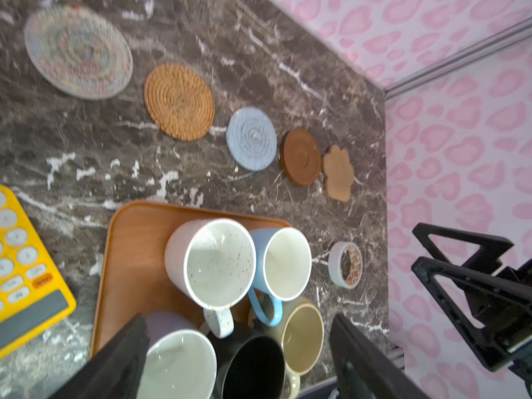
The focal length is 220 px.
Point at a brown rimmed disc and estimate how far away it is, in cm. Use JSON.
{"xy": [299, 148], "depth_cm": 45.3}
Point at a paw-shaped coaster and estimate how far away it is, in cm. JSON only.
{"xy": [337, 168], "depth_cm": 51.9}
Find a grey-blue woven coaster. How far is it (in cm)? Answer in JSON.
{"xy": [250, 136], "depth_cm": 39.2}
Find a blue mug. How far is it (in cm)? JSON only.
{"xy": [282, 245], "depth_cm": 32.4}
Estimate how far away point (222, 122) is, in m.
0.372
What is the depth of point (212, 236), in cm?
31.4
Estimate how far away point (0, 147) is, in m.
0.228
